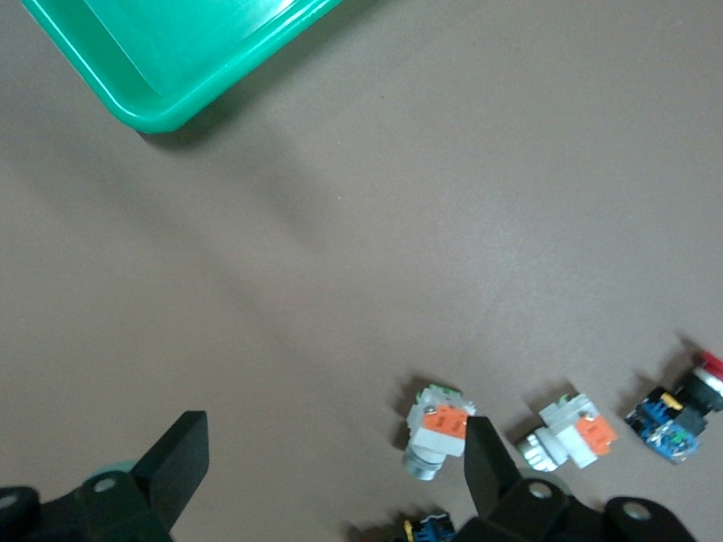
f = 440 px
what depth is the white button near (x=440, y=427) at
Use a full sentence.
Along the camera's viewing axis, the white button near (x=440, y=427) is 29.5 centimetres out.
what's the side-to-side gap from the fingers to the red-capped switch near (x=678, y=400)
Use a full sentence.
The sideways correction needed to align the end effector with the red-capped switch near (x=678, y=400) is 23.2 centimetres right.
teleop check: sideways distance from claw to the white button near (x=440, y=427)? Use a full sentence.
The lateral move that lines the hand up with the white button near (x=440, y=427) is 6.1 centimetres right.
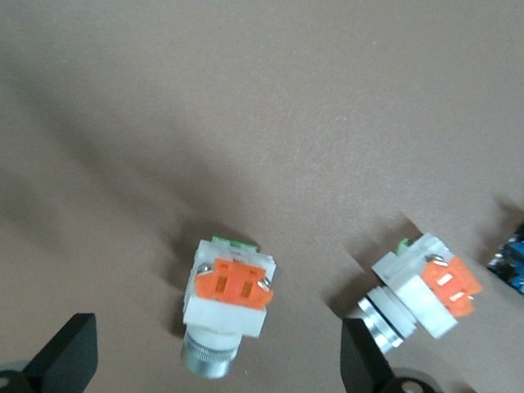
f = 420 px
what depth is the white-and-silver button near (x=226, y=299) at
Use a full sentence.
Along the camera's viewing axis, the white-and-silver button near (x=226, y=299) is 18.7 centimetres out.
